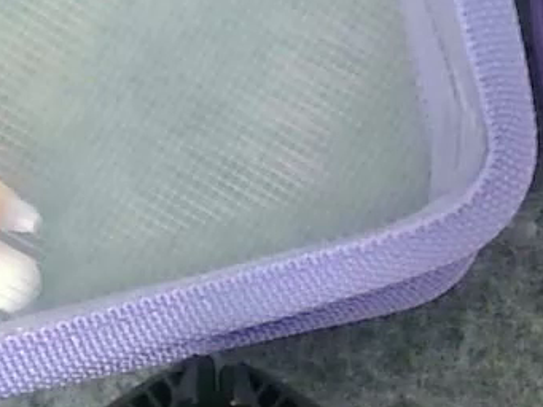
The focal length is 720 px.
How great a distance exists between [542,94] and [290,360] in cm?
7.4

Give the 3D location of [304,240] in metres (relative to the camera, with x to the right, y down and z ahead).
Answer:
(0.007, 0.007, 0.143)

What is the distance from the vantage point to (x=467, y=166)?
0.451ft

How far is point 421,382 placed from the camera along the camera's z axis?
136 mm

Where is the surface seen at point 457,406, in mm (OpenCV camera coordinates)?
(36, 39, 135)

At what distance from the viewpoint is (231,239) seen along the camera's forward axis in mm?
142

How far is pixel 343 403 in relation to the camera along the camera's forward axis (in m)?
0.135

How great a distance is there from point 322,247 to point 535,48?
0.205 feet

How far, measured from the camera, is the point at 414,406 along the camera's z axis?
0.135 metres

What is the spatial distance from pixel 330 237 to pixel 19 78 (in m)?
0.071

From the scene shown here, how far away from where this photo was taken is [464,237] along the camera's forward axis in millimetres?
127

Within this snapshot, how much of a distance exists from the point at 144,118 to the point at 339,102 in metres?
0.040

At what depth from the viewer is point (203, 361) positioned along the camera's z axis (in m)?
0.132

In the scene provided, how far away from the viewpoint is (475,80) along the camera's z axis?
0.137m

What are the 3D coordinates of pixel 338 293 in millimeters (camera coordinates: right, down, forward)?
(12, 16, 124)

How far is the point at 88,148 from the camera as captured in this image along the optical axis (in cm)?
14.6

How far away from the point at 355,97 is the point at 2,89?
72mm
